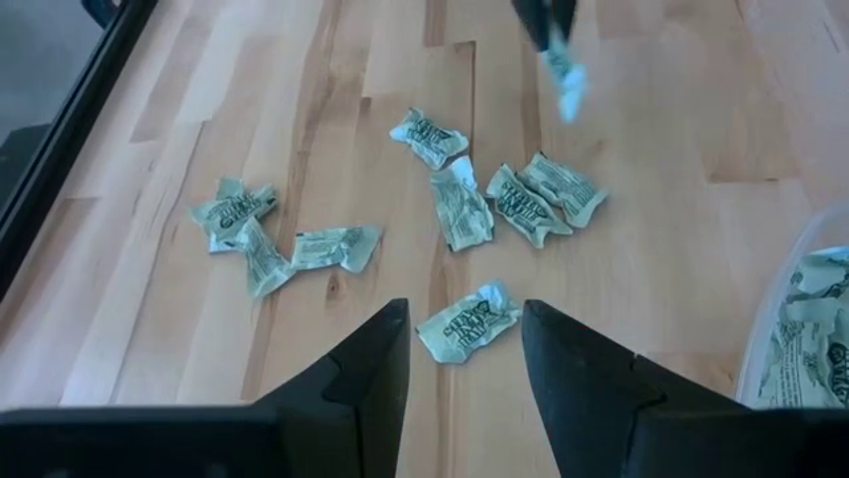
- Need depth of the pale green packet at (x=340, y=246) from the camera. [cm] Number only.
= 26.2
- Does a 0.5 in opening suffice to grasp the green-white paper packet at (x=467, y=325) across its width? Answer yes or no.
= No
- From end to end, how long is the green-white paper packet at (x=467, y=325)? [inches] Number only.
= 2.0
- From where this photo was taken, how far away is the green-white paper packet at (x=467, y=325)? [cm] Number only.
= 22.5
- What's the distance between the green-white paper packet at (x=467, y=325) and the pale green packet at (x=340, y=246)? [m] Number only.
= 0.093
